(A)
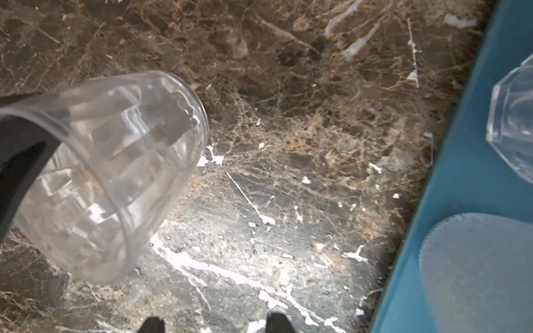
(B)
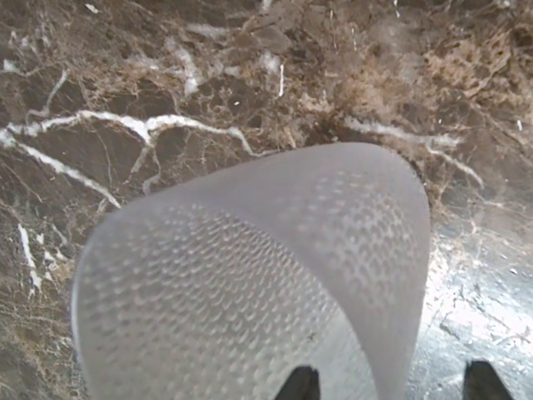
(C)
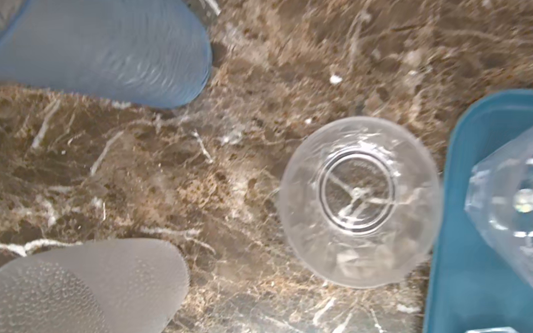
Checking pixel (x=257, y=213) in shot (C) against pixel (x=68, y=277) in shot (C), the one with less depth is pixel (x=68, y=277) in shot (C).
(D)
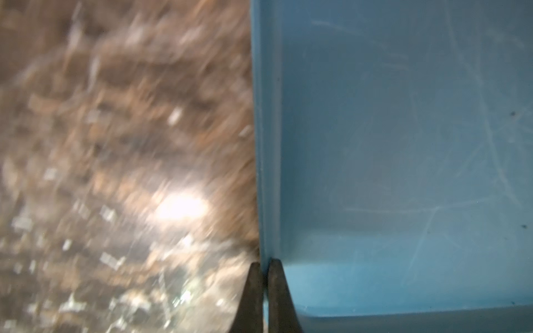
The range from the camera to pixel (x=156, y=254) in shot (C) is 229 millimetres.
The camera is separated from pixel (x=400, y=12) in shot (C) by 219 millimetres.
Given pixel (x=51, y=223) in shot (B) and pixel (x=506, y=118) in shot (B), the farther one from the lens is pixel (x=51, y=223) in shot (B).
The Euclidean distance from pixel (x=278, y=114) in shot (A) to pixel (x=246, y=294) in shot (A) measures 115 millimetres.
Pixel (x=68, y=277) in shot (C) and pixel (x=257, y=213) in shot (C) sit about 119 millimetres from each other.
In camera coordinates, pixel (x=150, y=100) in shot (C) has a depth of 219 millimetres.
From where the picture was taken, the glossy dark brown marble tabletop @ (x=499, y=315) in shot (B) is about 156 millimetres away.
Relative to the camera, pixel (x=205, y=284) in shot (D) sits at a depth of 105 millimetres.
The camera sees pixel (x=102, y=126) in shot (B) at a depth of 243 millimetres.
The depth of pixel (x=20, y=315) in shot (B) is 336 millimetres.
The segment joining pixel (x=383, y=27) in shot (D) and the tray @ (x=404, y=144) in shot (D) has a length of 45 millimetres.
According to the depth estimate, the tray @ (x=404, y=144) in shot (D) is 83 millimetres from the camera.
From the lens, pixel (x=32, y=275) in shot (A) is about 218 millimetres away.
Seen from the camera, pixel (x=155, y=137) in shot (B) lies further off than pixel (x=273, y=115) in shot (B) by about 40 millimetres.
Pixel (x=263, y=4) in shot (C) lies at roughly 242 millimetres from the camera.
